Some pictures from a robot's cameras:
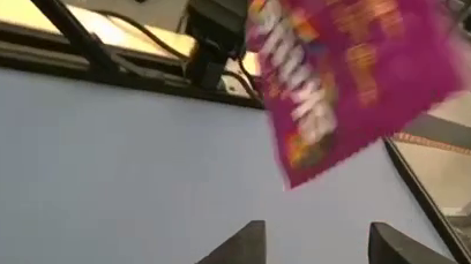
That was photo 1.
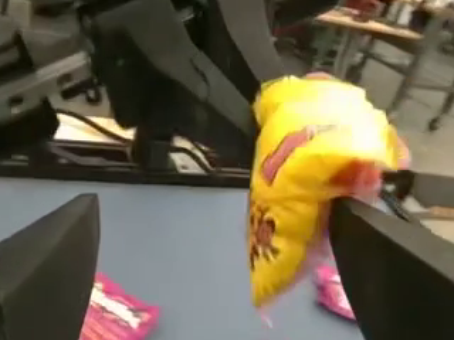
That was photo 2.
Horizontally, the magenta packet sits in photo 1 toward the right.
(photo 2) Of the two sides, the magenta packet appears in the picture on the left.
